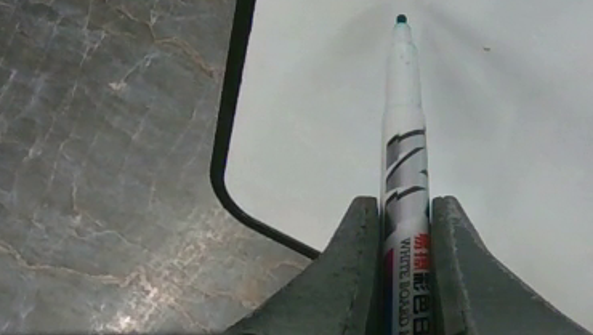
| the teal marker at column 401, row 132 distance from lens | 0.146 metres |
| lens-to-spot at pixel column 236, row 257 distance | 0.293 metres |
| the spot at pixel column 346, row 230 distance to camera | 0.119 metres |
